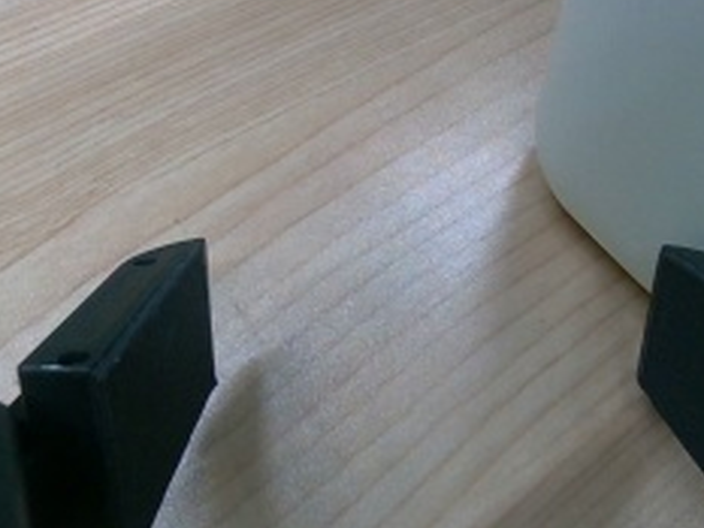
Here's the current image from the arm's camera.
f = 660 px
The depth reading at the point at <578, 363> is 11 centimetres.
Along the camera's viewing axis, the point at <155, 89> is 15 centimetres out.
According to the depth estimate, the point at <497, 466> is 11 centimetres from the camera.
